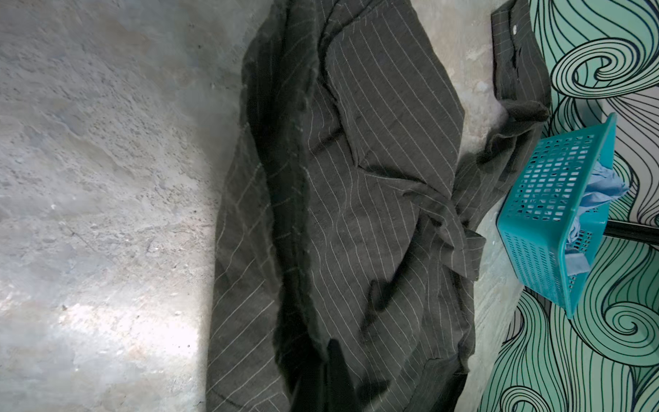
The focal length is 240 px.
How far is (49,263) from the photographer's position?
123 mm

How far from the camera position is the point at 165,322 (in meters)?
0.160

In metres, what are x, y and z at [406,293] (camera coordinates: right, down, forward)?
(0.088, 0.094, 0.283)

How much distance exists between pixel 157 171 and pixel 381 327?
0.839ft

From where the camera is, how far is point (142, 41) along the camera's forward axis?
0.430 ft

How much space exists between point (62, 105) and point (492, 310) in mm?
724

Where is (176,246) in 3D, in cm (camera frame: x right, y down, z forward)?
(-10.1, 2.5, 15.7)

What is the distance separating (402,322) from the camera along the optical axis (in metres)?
0.285

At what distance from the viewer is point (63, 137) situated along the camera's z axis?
0.389 feet

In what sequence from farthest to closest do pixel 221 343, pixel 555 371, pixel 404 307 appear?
pixel 555 371 > pixel 404 307 > pixel 221 343

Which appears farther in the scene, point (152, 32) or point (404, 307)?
point (404, 307)

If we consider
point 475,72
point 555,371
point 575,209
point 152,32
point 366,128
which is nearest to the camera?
point 152,32

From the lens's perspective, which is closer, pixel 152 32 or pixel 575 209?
pixel 152 32

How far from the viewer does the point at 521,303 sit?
73.6 centimetres

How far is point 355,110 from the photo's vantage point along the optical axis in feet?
0.686

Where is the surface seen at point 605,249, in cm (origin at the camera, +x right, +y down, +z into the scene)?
(73.9, 10.9, 68.0)

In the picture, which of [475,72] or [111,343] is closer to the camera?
[111,343]

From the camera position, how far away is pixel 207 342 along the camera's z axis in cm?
18.0

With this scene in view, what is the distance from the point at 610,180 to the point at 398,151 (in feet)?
1.841

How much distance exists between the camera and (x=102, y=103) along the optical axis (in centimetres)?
12.5

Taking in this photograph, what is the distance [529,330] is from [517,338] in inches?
1.51

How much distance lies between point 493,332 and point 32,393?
0.750 m

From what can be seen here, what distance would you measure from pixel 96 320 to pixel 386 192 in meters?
0.237
